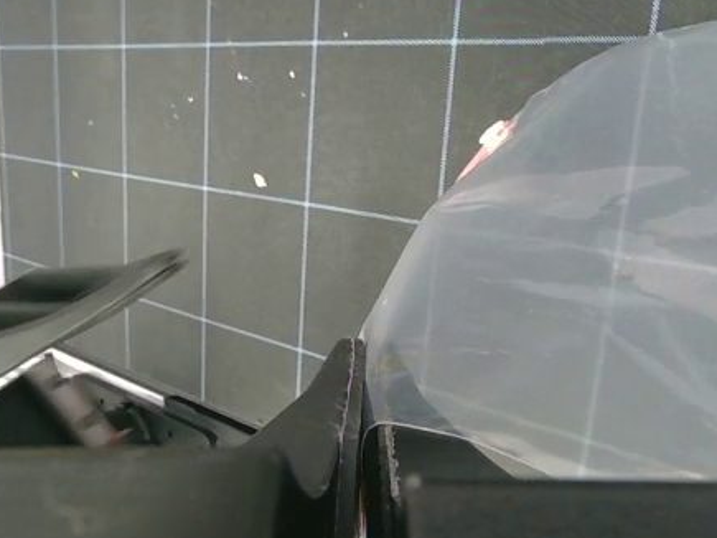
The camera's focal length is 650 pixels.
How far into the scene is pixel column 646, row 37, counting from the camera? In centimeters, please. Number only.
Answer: 31.3
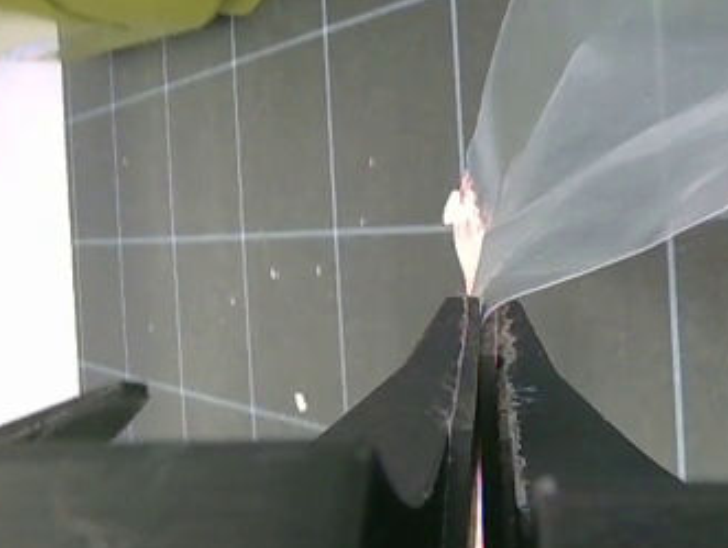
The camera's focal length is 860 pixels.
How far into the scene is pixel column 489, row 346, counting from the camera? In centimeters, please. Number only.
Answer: 11.4
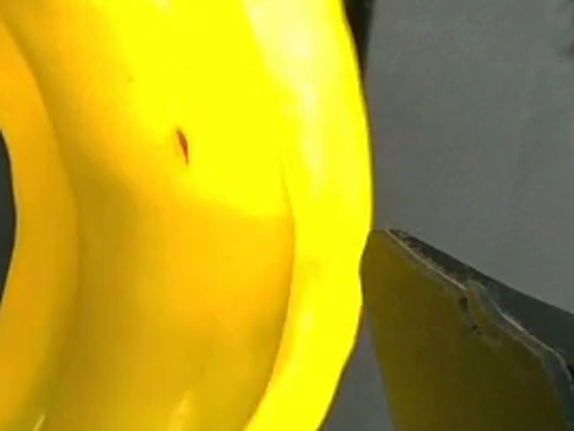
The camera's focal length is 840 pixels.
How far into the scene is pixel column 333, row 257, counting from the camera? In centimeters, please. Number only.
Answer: 15.2
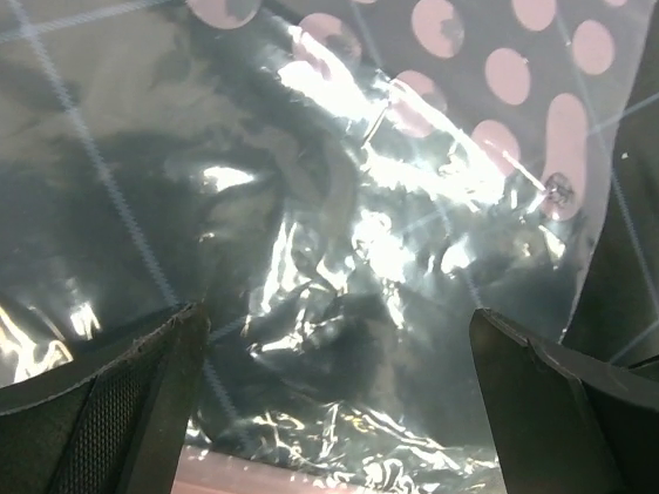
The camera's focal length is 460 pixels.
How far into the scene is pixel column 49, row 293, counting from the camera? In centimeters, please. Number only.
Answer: 14.1
